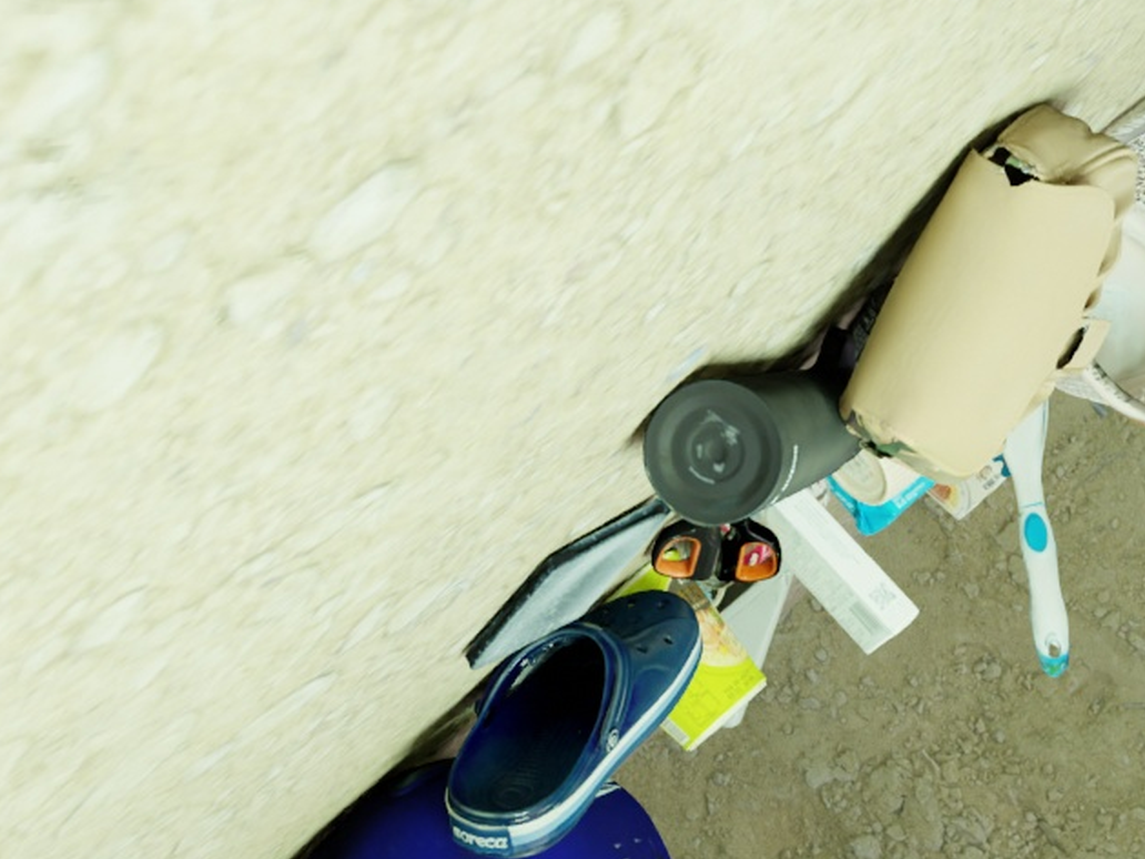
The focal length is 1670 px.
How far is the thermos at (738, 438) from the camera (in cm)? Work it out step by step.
Opposite edges: (642, 447), (860, 447)
True span parallel to the image plane ≈ 11.5 cm
Span in the image = 860 - 642 = 218 px
Distance = focal length × true span / span in the image = 1670 × 11.5 / 218 = 88.1 cm
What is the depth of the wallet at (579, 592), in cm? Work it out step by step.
Opposite edges: (465, 654), (670, 516)
True span parallel to the image plane ≈ 14.1 cm
Span in the image = √((670 - 465)² + (654 - 516)²) = 247 px
Distance = focal length × true span / span in the image = 1670 × 14.1 / 247 = 95.3 cm
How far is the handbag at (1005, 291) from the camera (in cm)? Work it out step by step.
Opposite edges: (1099, 132), (911, 469)
True span parallel to the image plane ≈ 20.1 cm
Span in the image = √((1099 - 911)² + (469 - 132)²) = 386 px
Distance = focal length × true span / span in the image = 1670 × 20.1 / 386 = 87.0 cm
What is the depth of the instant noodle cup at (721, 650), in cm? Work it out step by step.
Opposite edges: (628, 581), (727, 726)
True span parallel to the image plane ≈ 13.1 cm
Span in the image = √((727 - 628)² + (726 - 581)²) = 176 px
Distance = focal length × true span / span in the image = 1670 × 13.1 / 176 = 124.3 cm
